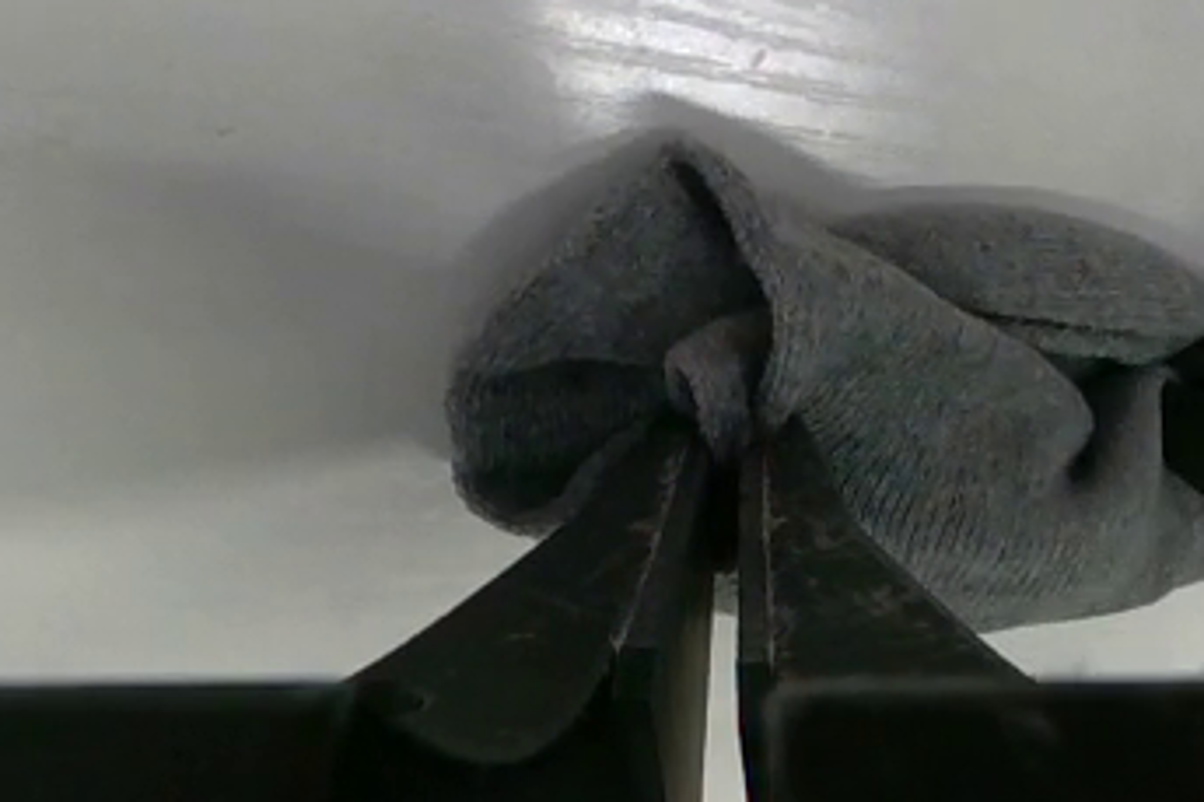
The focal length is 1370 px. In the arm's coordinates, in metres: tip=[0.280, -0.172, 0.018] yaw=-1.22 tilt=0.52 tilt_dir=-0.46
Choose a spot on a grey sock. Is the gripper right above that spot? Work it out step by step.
Grey sock: at (971, 355)
Where the gripper would land: (729, 438)
Error right in the picture ≈ 0.026 m
Error up in the picture ≈ 0.007 m
Picture right, in the arm's axes = (cos(yaw), sin(yaw)) = (cos(-1.22), sin(-1.22)) = (0.344, -0.939)
Picture up, in the arm's axes = (-sin(yaw), cos(yaw)) = (0.939, 0.344)
Move = error right × picture right + error up × picture up = 0.026 × (0.344, -0.939) + 0.007 × (0.939, 0.344) = (0.016, -0.022) m
New position = tip + move = (0.280, -0.172) + (0.016, -0.022) = (0.296, -0.194) m
Distance to move = √(0.016² + (-0.022)²) = 0.027 m
Lined up (within 0.02 m)? 0.027 ≥ 0.02, so no
